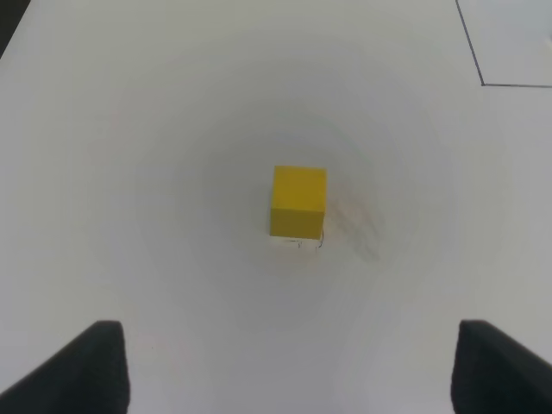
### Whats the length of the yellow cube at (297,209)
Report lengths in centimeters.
4.8 cm.

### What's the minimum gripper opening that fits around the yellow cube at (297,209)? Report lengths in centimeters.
3.4 cm.

